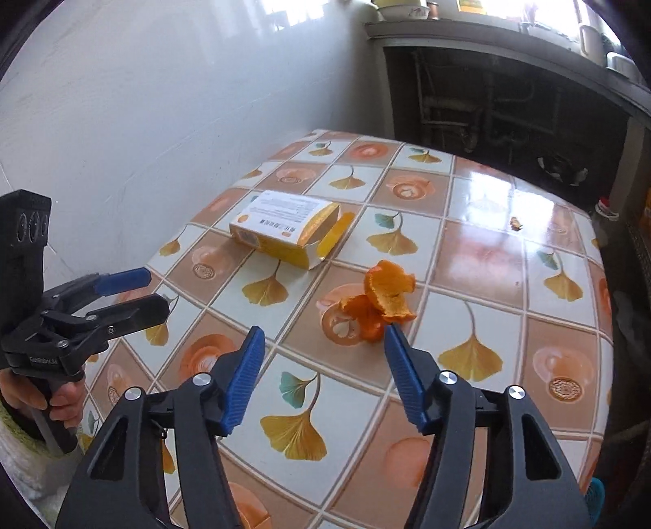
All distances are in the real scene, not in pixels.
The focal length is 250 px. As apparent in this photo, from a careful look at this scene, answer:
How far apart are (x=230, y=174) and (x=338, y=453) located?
457 millimetres

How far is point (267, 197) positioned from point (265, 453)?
0.920 ft

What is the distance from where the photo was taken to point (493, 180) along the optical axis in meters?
0.29

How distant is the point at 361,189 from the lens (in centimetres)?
33.3

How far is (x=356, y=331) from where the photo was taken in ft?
0.65

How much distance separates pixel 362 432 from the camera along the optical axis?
0.476ft

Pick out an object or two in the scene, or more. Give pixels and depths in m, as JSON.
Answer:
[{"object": "small peel scrap", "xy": [516, 223], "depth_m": 0.233}]

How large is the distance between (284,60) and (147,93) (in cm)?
33.8

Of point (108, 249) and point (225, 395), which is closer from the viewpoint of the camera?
point (225, 395)

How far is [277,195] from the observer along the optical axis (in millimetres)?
303

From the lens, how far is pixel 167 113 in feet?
0.91

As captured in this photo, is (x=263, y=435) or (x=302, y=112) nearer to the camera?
(x=263, y=435)

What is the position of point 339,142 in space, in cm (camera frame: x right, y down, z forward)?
(3.2, -25.7, 46.1)

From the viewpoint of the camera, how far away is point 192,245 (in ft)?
1.06

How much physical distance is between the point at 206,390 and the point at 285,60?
0.64 meters

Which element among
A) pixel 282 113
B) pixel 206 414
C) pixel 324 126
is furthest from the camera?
pixel 324 126

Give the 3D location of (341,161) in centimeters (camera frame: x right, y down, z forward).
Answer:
(3.1, -18.3, 40.0)

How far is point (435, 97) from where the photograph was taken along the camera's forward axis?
104.9 centimetres
